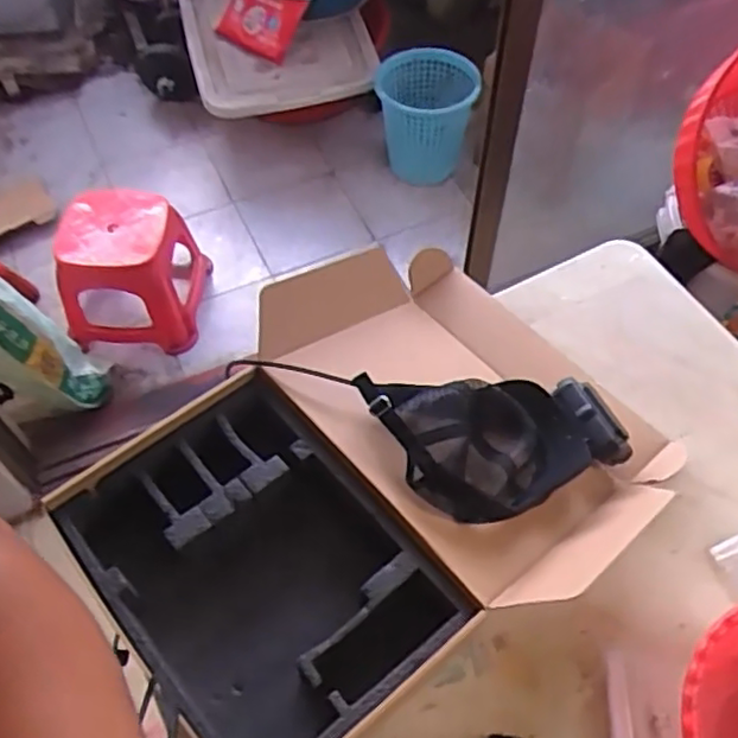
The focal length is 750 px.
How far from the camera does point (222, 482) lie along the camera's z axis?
0.760 m

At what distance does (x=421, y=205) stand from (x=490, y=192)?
0.364 metres

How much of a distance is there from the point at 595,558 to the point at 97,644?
483mm

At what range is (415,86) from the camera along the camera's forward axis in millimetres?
1940

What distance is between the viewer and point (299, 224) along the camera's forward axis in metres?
1.898

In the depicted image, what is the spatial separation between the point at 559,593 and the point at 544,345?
1.136 ft

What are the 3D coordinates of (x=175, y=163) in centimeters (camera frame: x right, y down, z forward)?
(-49.3, -52.3, 190.6)

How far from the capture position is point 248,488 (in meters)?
0.759

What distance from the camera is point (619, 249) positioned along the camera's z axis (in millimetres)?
1024

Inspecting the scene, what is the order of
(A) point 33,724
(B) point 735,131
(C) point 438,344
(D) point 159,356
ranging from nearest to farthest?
1. (A) point 33,724
2. (C) point 438,344
3. (B) point 735,131
4. (D) point 159,356

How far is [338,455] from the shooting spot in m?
0.772

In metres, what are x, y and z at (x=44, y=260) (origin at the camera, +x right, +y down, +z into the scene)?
(-0.766, -0.256, 1.771)

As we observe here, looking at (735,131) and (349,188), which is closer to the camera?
(735,131)

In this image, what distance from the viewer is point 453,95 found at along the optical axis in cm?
193.7

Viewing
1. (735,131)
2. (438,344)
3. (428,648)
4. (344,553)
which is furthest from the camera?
(735,131)

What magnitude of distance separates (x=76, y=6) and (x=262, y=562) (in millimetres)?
1821

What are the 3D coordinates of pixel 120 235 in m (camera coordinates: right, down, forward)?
(-0.503, -0.270, 1.516)

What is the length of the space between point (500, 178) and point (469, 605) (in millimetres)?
1048

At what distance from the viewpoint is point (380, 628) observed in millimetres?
702

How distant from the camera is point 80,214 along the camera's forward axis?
5.080 ft

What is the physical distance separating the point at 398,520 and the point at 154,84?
5.210 feet

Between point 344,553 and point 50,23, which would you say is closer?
point 344,553
